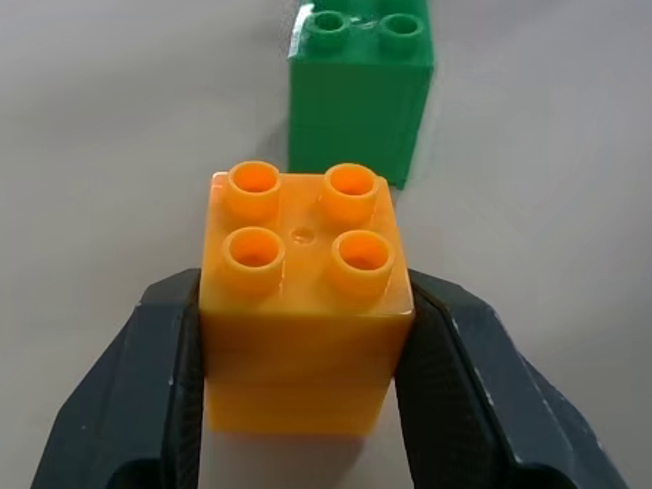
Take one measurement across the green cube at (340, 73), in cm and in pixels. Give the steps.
True size: about 3.1 cm
Edge pixels: (290, 66), (429, 87)
Size in the image = sqrt((429 - 290)^2 + (87 - 66)^2) = 141 px
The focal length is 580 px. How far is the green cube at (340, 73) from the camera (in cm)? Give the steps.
Distance = focal length * true size / size in the image = 580 * 3.1 / 141 = 12.8 cm
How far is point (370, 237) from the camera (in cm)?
8.5
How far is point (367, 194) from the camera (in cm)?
9.0
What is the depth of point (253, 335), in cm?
8.5
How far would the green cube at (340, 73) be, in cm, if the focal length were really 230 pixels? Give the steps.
Distance = focal length * true size / size in the image = 230 * 3.1 / 141 = 5.1 cm
